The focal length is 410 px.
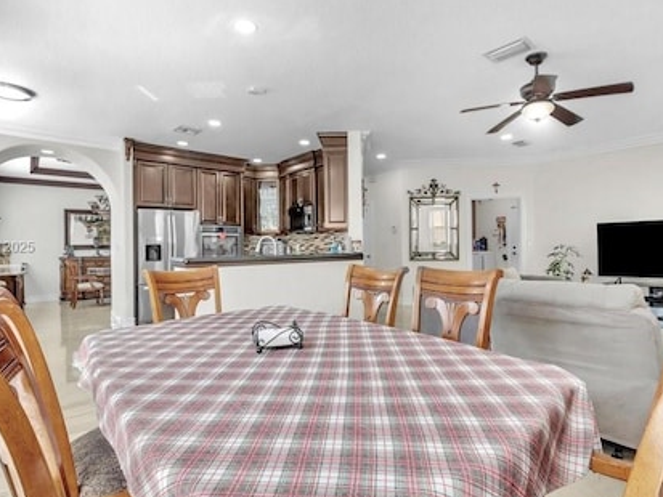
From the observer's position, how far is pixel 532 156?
6566mm

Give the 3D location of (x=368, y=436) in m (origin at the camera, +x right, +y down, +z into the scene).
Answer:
(0.07, 0.33, 0.72)

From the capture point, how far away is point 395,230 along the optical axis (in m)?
7.25

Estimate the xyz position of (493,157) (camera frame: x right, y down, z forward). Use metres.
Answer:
(2.67, -1.49, 6.69)

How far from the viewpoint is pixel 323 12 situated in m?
2.47

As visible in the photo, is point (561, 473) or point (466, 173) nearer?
point (561, 473)

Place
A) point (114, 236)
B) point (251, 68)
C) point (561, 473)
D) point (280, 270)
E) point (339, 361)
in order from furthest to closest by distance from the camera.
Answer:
point (114, 236)
point (280, 270)
point (251, 68)
point (339, 361)
point (561, 473)

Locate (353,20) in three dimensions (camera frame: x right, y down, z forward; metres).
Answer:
(0.14, -1.42, 2.55)

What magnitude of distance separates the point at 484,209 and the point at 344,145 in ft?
18.0

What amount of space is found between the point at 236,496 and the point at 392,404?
1.29ft

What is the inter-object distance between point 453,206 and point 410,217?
2.50 ft

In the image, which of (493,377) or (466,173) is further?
(466,173)

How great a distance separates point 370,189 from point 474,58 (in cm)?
473

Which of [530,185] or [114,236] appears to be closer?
[114,236]

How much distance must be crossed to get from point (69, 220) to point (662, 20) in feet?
31.1

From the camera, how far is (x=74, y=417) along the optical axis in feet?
8.96

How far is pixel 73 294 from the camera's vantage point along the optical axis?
7385 millimetres

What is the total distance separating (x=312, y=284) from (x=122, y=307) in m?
2.93

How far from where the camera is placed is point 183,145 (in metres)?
5.65

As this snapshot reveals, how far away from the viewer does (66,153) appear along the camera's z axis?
5167 mm

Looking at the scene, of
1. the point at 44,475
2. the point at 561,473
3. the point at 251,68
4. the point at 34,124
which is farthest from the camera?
the point at 34,124

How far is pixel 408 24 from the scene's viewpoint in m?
2.61

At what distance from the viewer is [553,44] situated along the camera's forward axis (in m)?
2.84
